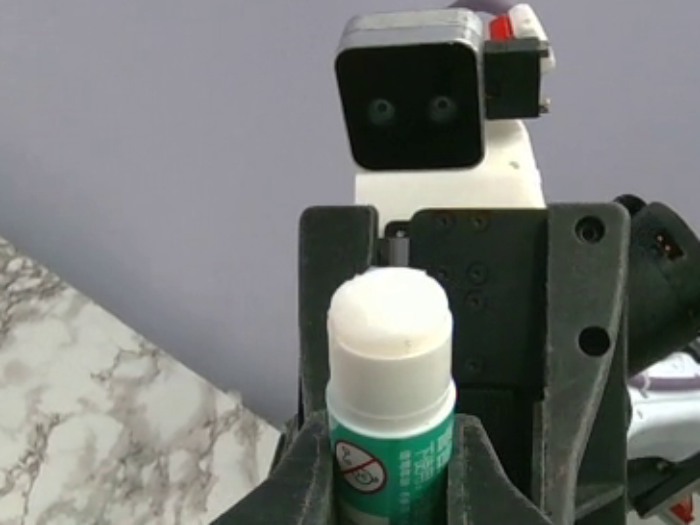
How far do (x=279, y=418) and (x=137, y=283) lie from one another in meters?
0.22

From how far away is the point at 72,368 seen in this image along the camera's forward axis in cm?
71.7

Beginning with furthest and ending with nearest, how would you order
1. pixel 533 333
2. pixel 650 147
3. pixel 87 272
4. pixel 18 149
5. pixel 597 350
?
1. pixel 87 272
2. pixel 18 149
3. pixel 650 147
4. pixel 533 333
5. pixel 597 350

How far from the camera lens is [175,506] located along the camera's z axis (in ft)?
2.24

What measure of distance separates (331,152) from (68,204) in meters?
0.27

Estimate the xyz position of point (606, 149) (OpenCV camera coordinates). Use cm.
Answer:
(23.8, -10.6, 69.0)

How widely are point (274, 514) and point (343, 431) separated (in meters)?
0.02

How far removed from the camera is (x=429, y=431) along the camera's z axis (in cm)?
10.8

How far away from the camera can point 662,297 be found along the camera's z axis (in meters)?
0.27

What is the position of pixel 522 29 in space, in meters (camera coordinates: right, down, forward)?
(0.052, -0.070, 0.230)

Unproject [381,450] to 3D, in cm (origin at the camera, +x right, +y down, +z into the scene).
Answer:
(0.5, 2.7, 10.8)

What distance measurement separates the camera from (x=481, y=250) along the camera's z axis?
0.21 meters

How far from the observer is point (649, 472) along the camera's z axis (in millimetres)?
504

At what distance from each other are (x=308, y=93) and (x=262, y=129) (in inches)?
2.25

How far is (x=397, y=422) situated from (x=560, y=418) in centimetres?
7.1

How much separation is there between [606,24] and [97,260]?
549 millimetres

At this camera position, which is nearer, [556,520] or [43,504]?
[556,520]

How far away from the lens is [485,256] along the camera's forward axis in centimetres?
21.1

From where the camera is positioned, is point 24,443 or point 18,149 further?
point 18,149

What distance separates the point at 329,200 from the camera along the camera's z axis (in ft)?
2.47

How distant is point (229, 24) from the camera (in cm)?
69.0

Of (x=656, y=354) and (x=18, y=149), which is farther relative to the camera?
(x=18, y=149)

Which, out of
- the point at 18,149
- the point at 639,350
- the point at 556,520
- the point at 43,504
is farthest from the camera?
the point at 18,149
